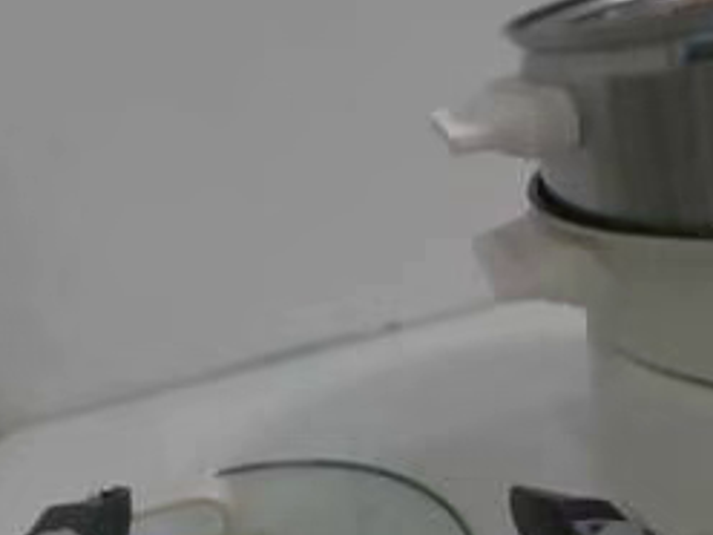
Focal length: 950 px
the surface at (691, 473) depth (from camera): 0.356 m.
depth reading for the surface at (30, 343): 0.737 m.
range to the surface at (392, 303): 0.746 m.
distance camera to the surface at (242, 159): 0.712 m.
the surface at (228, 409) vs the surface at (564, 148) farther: The surface at (228, 409).
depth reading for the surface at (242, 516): 0.508 m.
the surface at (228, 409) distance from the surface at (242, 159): 0.187 m.
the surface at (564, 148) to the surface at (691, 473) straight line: 0.127 m.
